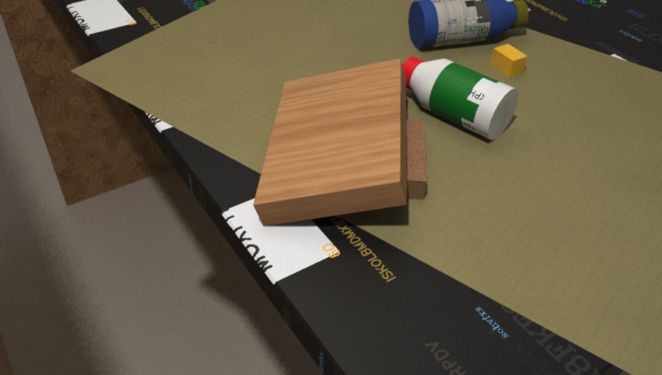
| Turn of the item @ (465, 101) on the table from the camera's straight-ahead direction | 49 deg |
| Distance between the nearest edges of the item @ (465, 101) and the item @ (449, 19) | 6 cm |
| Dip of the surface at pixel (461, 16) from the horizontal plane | 53 deg |
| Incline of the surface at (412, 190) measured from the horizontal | 90 deg |
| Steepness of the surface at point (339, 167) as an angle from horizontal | 17 deg |
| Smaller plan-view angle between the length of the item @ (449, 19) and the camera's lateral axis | 14 deg |
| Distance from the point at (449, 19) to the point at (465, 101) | 15 cm |
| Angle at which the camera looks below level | 42 deg |
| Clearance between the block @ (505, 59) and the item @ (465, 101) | 7 cm |
